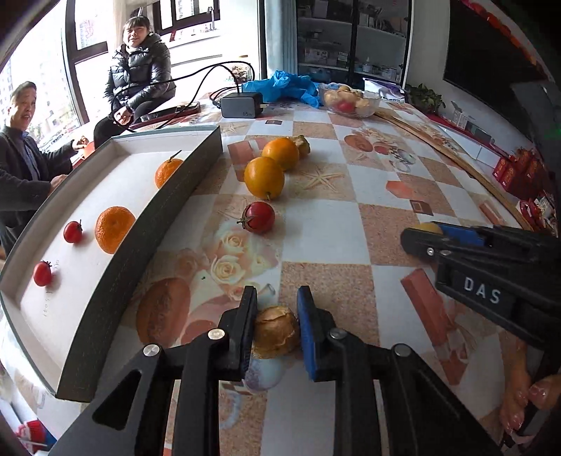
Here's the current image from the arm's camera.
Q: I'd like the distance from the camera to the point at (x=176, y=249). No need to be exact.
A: Estimated at 15 cm.
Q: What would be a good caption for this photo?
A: Black robot grippers work over a patterned table with small round fruits and a white tray.
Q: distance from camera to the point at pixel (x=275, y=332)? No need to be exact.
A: I'd say 10 cm.
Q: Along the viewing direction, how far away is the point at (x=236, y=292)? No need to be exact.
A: That's 13 cm.
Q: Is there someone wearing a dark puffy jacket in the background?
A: Yes, a seated person near the window is wearing one.
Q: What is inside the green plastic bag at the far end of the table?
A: The crumpled plastic there is blue, not green.
